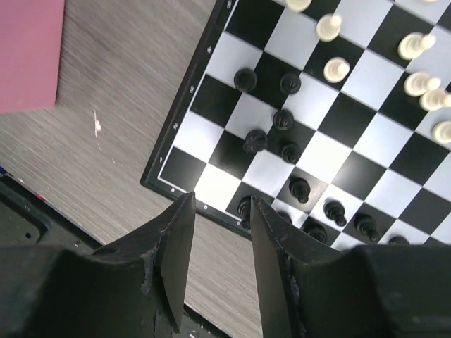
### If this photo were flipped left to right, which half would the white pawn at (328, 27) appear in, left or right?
left

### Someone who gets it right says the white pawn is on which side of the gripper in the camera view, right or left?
right

